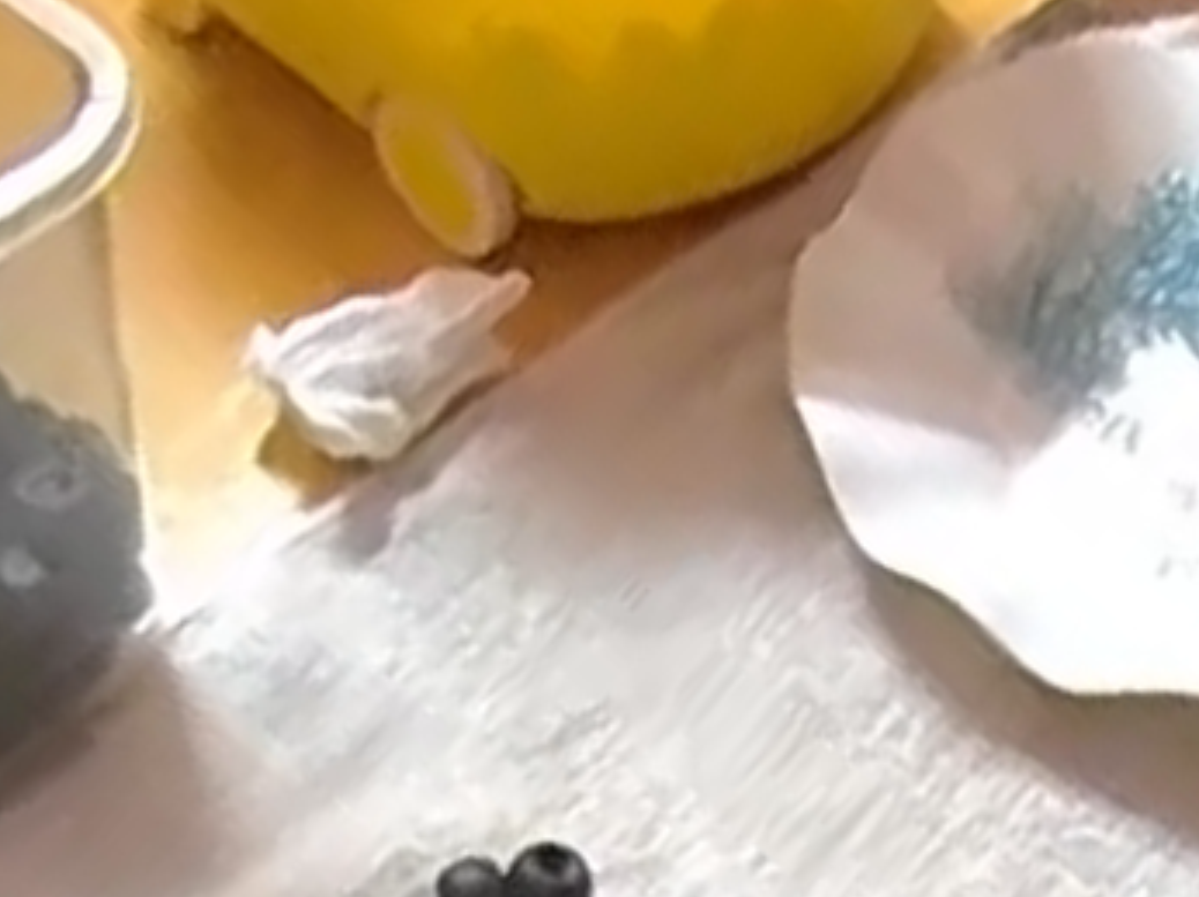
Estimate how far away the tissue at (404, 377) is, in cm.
49.9
